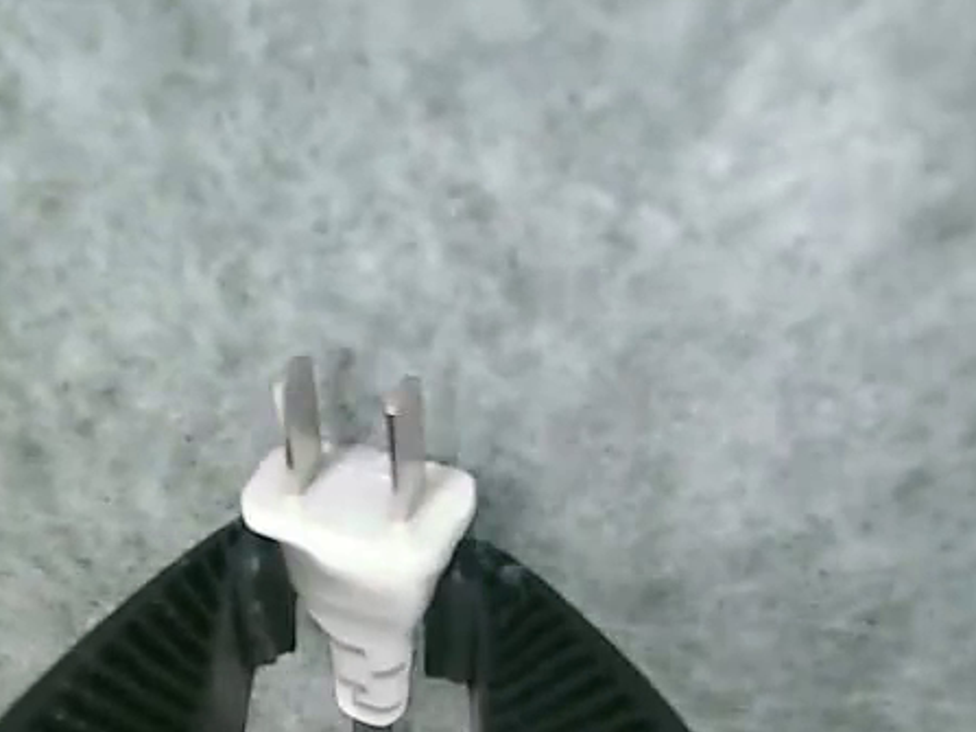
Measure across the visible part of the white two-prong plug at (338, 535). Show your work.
Physical size ≈ 2.3 cm
Endpoints: (243, 506), (444, 568)
Size in the image = √((444 − 243)² + (568 − 506)²) = 210 px
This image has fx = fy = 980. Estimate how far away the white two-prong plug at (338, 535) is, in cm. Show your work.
Depth = focal length × physical size / size in the image = 980 × 2.3 / 210 = 10.7 cm
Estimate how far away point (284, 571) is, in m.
0.111
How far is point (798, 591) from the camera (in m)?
0.112
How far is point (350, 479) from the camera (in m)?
0.108
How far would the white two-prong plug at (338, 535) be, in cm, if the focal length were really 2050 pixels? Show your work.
Depth = focal length × physical size / size in the image = 2050 × 2.3 / 210 = 22.5 cm
